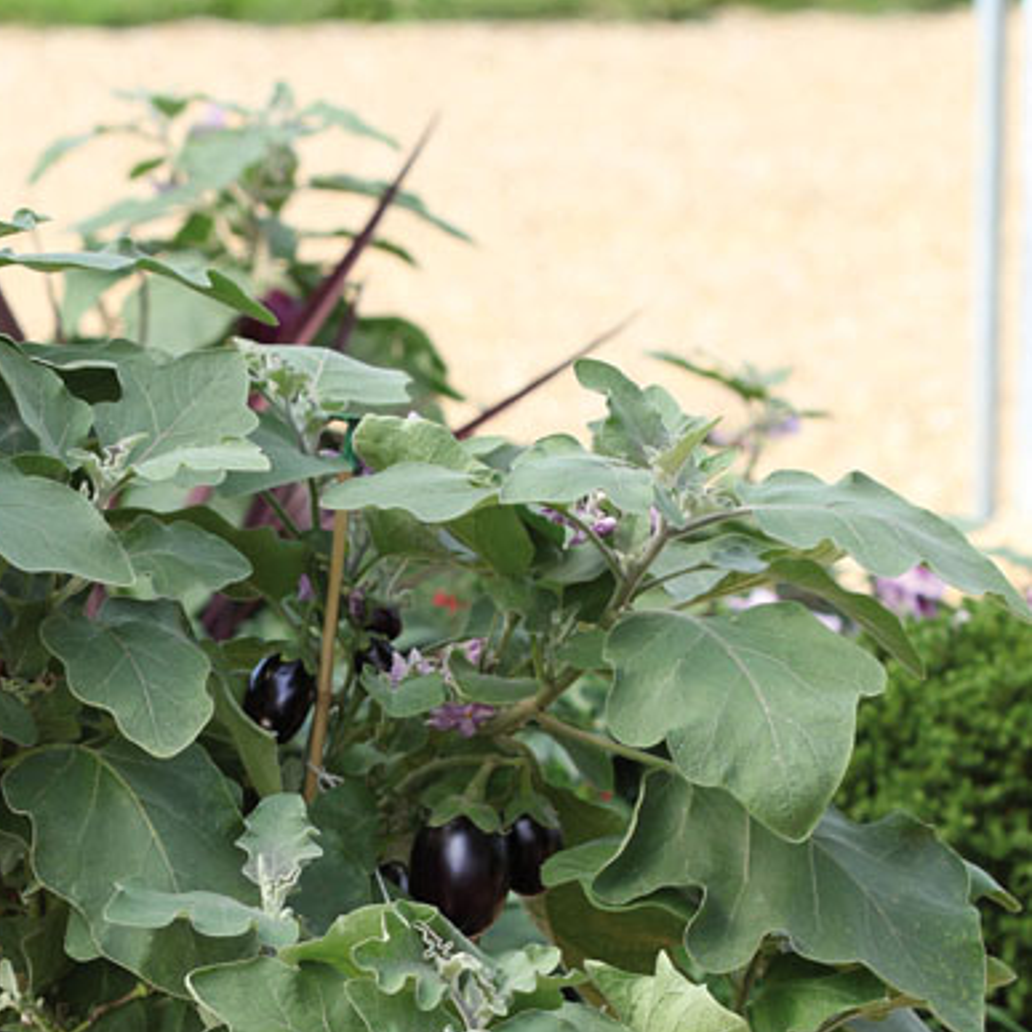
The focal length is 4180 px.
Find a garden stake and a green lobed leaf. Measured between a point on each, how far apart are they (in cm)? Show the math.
Garden stake: at (326, 657), depth ≈ 204.3 cm
Green lobed leaf: at (809, 894), depth ≈ 192.6 cm
Offset across the image ≈ 24.6 cm
Depth offset = 204.3 - 192.6 = 11.7 cm
Distance = sqrt(offset across the image^2 + depth offset^2) = sqrt(24.6^2 + 11.7^2) = 27.2 cm
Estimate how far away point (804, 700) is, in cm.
185.2
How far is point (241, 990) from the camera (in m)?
1.85
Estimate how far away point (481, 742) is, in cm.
204.7
